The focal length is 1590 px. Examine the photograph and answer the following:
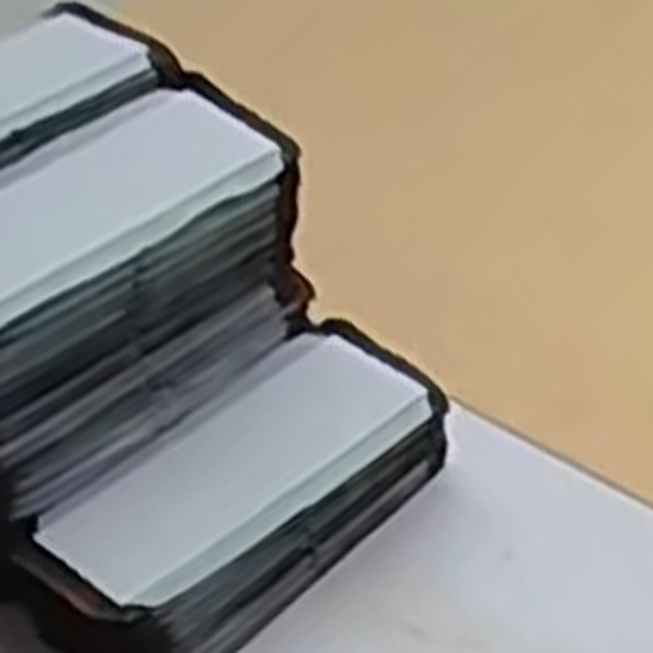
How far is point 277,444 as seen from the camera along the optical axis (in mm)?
600

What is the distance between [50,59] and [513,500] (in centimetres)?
24.1

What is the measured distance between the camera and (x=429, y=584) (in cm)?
57.9

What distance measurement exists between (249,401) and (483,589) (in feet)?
0.390

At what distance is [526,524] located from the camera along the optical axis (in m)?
0.592

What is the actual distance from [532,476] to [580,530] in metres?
0.031

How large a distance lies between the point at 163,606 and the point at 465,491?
134mm

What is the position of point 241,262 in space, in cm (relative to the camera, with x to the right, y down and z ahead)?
(-3.2, -2.3, 61.0)

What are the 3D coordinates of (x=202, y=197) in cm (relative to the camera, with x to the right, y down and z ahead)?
(-4.4, -4.6, 58.8)

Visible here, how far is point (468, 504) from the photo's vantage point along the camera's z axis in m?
0.602

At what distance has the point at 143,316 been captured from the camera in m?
0.588

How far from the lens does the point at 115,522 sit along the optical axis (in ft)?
1.857

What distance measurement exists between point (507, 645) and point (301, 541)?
0.084 m

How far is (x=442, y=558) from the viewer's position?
1.929ft

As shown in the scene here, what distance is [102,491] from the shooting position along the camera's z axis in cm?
57.8

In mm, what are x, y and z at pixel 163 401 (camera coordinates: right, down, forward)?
(-61, 28, 599)

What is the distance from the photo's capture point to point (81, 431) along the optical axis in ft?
1.902
